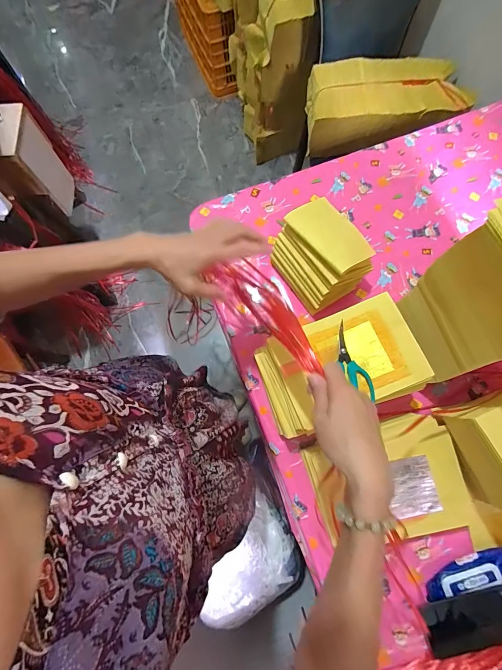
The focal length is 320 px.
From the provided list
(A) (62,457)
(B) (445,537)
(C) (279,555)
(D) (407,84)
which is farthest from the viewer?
(D) (407,84)

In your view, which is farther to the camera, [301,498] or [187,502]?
[301,498]

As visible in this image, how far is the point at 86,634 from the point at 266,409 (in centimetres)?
47.5

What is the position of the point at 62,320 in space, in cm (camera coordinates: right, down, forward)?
(-81.7, -6.3, 139.6)

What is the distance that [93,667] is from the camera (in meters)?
0.16

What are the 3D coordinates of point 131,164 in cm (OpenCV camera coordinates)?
(-61.7, -87.7, 165.9)

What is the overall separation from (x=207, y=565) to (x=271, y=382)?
1.052 ft

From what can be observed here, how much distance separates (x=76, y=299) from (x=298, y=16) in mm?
1293

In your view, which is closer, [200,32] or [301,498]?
[301,498]

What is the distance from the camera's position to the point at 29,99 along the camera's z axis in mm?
1371

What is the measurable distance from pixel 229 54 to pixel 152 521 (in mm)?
1892

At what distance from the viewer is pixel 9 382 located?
0.705 feet

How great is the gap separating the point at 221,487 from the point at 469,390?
51.9 cm

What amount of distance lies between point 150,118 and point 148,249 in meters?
1.66

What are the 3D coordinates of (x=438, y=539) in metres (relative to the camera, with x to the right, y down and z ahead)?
(0.334, 0.365, 0.574)

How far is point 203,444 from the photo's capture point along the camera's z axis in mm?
436

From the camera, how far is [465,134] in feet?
2.48

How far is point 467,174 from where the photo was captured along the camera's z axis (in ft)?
2.43

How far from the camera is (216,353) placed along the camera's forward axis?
1.44 meters

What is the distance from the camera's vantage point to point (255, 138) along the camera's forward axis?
152.0cm

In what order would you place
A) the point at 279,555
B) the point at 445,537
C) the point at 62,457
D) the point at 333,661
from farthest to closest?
the point at 279,555, the point at 445,537, the point at 333,661, the point at 62,457

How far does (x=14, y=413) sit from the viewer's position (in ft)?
0.67

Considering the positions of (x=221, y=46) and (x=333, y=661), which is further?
(x=221, y=46)
